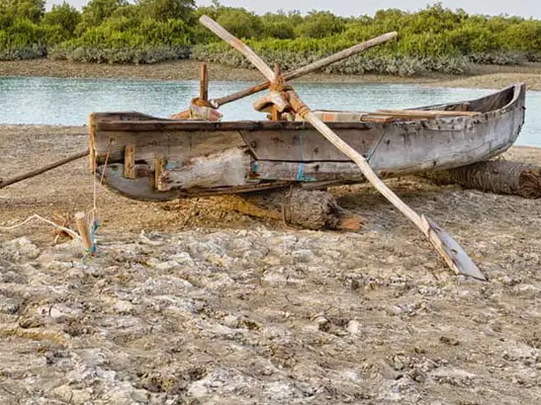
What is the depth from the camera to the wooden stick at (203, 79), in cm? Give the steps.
Opposite edges: (204, 62), (203, 101)
True size across the view ≈ 37.2 cm
Apparent size = √((204 − 203)² + (101 − 62)²) = 39 px
Focal length ≈ 770 px
Distance = focal length × true size ÷ apparent size = 770 × 37.2 ÷ 39 = 734.5 cm
